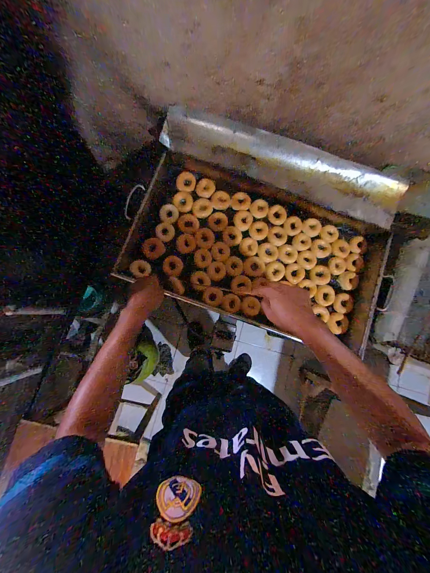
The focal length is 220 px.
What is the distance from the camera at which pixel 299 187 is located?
77.9 cm

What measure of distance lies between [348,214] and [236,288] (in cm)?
49.4

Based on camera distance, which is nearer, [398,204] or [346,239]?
[398,204]

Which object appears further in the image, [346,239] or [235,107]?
[346,239]

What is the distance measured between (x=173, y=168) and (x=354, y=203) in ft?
2.152

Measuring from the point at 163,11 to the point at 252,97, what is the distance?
28.6 centimetres

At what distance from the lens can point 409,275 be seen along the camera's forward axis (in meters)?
0.691

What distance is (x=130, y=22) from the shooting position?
527mm

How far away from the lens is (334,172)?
28.63 inches

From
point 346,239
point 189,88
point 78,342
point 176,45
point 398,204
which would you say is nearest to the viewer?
point 78,342

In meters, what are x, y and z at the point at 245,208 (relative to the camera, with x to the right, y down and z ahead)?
(0.114, -0.296, 0.814)

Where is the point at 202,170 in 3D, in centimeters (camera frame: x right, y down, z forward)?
(-4.5, -42.4, 79.1)

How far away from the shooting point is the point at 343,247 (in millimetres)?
811

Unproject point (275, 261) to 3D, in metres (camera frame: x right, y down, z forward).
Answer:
(0.223, -0.090, 0.791)

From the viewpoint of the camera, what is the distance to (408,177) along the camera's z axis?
2.225 ft

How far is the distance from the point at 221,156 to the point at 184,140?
134 millimetres

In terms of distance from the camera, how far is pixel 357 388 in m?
0.454

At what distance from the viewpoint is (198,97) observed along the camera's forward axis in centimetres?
65.9

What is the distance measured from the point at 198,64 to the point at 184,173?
28.6 centimetres

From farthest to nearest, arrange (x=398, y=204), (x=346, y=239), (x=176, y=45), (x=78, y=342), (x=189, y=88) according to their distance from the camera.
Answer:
1. (x=346, y=239)
2. (x=398, y=204)
3. (x=189, y=88)
4. (x=176, y=45)
5. (x=78, y=342)

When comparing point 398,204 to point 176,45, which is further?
point 398,204

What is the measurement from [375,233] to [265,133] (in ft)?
1.704

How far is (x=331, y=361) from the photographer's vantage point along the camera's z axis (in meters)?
0.532
